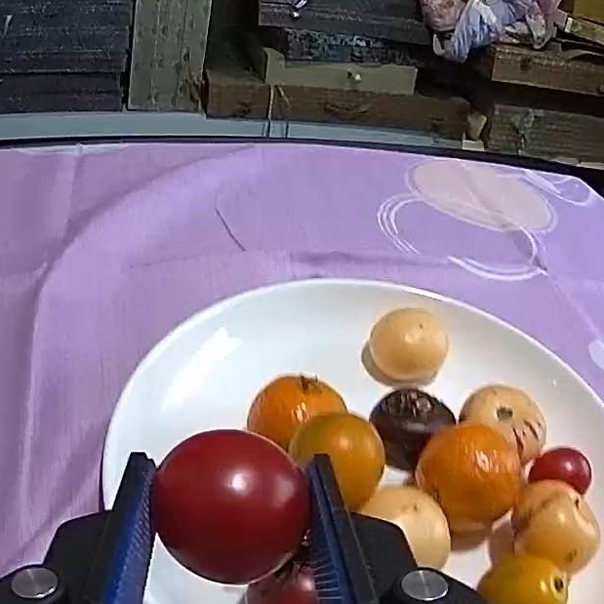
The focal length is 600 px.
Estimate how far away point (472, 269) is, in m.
0.439
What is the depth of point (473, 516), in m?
0.228
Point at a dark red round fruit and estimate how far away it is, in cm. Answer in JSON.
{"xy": [230, 501], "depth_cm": 10.2}
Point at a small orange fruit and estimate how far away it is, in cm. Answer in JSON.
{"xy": [339, 435], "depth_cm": 21.8}
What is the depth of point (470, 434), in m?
0.237
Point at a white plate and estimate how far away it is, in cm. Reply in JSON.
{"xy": [204, 374], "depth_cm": 30.0}
